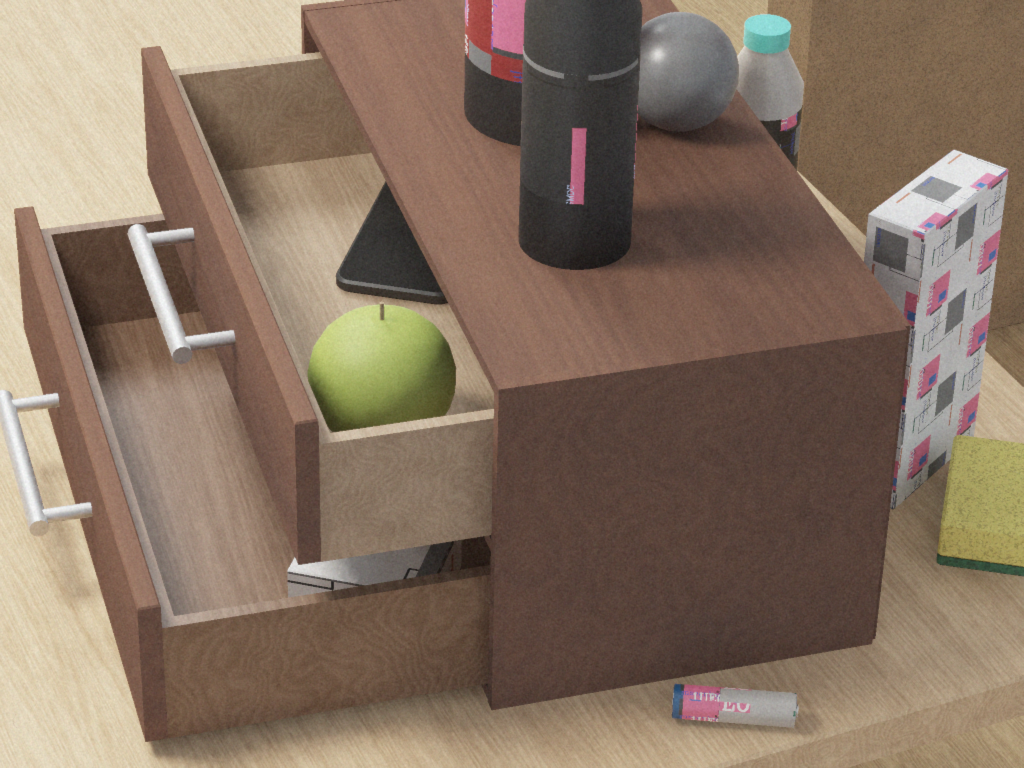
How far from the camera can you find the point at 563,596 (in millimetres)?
1575

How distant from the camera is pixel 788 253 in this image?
160.3 centimetres

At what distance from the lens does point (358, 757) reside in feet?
5.152

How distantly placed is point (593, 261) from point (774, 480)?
14.8 cm

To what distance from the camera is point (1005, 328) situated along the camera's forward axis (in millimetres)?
3195

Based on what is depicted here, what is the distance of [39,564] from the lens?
1.701 metres

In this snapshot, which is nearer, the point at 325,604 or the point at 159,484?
the point at 325,604

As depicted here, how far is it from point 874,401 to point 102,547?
420mm

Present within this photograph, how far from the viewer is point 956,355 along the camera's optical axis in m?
1.753

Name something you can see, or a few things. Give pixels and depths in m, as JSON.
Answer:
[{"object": "battery", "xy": [734, 705], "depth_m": 1.588}]

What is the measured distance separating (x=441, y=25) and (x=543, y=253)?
10.89 inches

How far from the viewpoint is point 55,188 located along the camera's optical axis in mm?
2047

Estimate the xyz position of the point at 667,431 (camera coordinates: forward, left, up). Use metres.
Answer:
(1.534, -0.079, -0.024)

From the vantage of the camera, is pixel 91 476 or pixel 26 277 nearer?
pixel 91 476

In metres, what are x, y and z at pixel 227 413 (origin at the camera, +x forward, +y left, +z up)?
(1.810, 0.170, -0.018)

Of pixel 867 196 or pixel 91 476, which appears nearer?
pixel 91 476

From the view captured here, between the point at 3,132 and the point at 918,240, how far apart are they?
29.06 inches

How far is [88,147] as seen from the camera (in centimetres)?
209.4
